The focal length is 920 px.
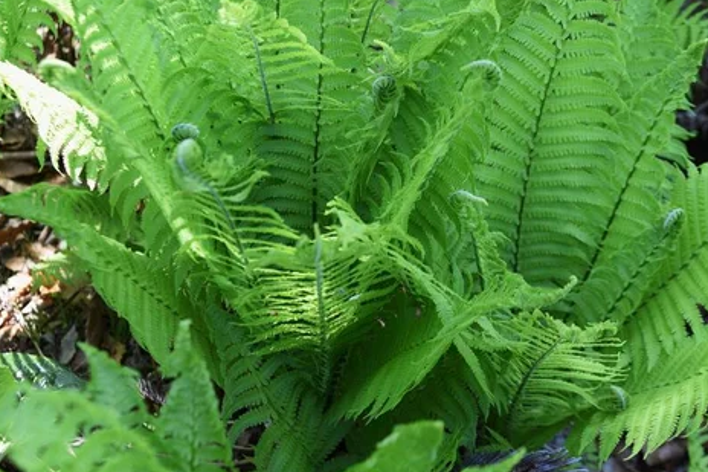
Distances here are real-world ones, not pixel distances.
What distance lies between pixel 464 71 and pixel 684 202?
1.79 feet

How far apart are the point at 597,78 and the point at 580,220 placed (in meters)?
0.27

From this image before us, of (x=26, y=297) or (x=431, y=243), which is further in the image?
(x=26, y=297)

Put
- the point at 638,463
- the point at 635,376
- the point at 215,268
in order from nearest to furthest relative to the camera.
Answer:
the point at 215,268
the point at 635,376
the point at 638,463

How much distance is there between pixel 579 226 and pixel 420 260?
0.43m

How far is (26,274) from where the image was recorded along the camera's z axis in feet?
6.36

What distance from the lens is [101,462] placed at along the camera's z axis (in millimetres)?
1202

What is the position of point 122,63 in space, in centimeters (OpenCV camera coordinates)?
(-33, -24, 130)

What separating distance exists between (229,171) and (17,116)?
120cm

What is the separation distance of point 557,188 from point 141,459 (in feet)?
3.22

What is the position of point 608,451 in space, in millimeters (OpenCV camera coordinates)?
(416, 352, 1494)

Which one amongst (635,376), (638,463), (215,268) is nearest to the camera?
(215,268)

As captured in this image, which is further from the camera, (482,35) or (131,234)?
(131,234)

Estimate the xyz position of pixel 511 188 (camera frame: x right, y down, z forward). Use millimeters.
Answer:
(296, -89, 1711)

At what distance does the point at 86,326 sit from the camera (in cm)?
190

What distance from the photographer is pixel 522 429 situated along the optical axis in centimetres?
168

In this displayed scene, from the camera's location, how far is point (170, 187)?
4.27 ft

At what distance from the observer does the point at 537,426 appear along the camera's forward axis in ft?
5.50

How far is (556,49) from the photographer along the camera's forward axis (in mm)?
1606

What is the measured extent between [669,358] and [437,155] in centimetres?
65

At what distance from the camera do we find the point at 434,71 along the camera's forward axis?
4.90 ft

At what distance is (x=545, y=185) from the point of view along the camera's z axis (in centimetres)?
172

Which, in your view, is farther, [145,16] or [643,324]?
[643,324]
